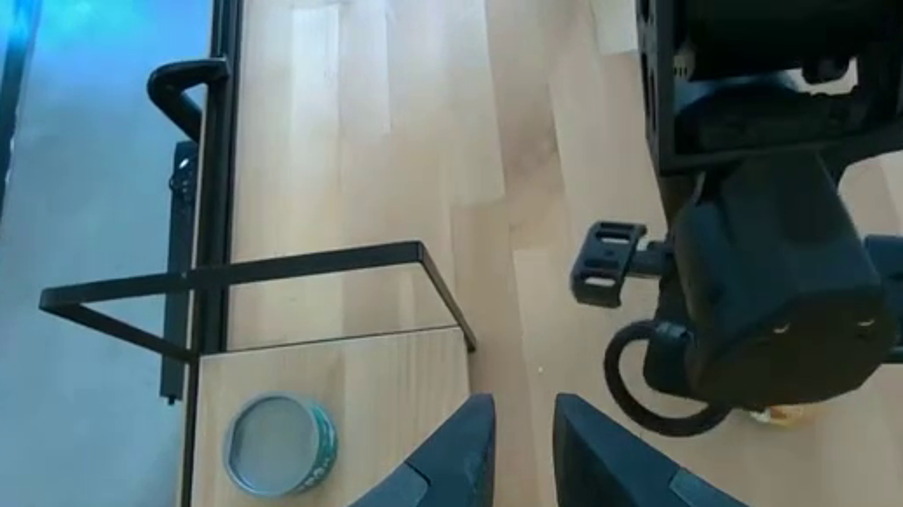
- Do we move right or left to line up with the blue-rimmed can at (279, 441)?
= left
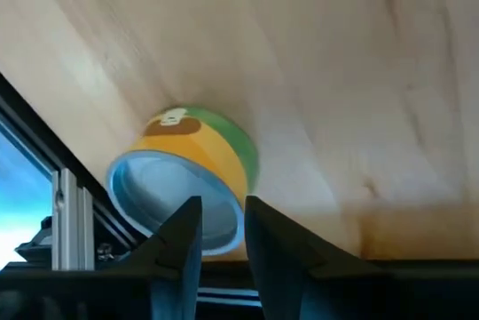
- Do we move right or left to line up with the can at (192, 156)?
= left
